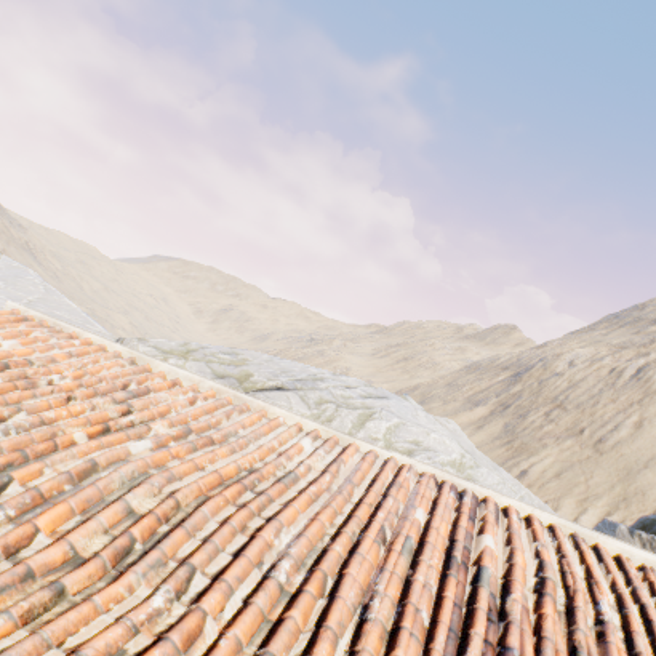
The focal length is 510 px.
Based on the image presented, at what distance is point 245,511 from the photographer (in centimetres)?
326

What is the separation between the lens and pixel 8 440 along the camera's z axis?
11.2 feet

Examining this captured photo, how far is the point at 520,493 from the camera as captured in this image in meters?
19.6

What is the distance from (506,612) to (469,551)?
587 mm

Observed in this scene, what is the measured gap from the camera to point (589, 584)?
3.43 metres

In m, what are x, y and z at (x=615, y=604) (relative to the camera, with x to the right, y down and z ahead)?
(1.95, 1.87, 3.31)

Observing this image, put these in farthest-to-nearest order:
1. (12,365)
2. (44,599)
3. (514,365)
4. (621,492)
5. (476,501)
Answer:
(514,365) > (621,492) > (12,365) > (476,501) > (44,599)

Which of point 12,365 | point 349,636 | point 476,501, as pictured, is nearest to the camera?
point 349,636

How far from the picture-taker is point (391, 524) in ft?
11.7

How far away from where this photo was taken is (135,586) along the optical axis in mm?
2514

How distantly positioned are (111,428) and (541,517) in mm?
3475

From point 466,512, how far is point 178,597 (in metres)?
2.28

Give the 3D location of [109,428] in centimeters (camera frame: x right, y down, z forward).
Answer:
(-154, 72, 389)

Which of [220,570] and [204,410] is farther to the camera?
[204,410]

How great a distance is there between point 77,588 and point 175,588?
410 millimetres

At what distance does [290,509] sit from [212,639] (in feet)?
3.53

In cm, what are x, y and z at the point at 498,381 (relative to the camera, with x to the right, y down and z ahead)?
(2034, 641, 5868)

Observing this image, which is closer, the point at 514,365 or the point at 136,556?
the point at 136,556

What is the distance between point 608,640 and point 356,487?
1893 millimetres

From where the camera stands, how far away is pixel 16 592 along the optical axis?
2.36 metres

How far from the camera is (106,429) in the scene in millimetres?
3868

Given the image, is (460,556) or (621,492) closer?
(460,556)

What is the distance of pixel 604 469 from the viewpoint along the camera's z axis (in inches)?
1319
